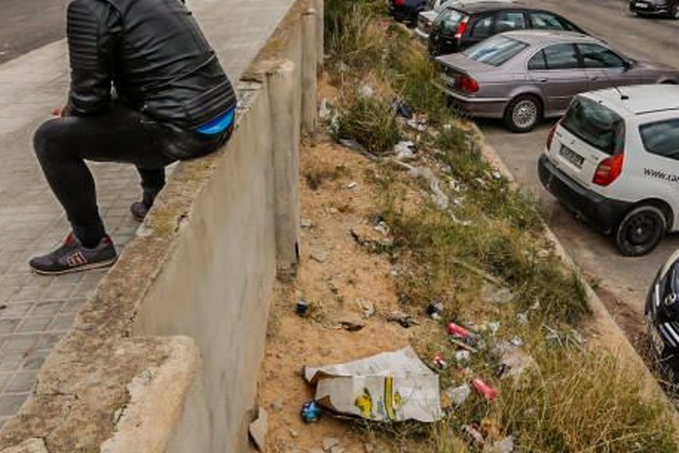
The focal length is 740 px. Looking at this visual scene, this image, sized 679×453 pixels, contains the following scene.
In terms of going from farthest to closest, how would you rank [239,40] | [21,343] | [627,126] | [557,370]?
[239,40], [627,126], [557,370], [21,343]

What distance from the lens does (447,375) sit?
474 centimetres

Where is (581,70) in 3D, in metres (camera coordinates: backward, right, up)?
(-11.69, 3.98, 2.56)

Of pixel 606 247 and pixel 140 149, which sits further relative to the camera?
pixel 606 247

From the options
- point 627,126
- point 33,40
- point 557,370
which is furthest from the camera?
point 33,40

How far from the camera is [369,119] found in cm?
873

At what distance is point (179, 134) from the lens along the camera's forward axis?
361cm

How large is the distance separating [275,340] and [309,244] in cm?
145

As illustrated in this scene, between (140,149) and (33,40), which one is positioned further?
(33,40)

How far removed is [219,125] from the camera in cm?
371

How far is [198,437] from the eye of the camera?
2.26m

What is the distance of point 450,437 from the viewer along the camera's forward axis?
3673mm

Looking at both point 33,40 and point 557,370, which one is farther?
point 33,40

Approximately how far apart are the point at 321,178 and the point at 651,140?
3.36 m

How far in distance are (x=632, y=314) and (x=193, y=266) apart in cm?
481

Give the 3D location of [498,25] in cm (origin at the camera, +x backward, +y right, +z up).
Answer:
(-1337, 297, 374)

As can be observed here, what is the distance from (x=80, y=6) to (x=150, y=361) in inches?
77.6

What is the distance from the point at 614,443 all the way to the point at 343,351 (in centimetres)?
183

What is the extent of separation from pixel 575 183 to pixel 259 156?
4312 millimetres

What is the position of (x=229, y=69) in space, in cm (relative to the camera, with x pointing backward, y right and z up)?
(-845, -121, 179)

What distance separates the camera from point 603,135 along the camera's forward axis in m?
7.45

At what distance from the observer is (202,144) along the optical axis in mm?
3661

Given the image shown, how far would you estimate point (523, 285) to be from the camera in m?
6.09
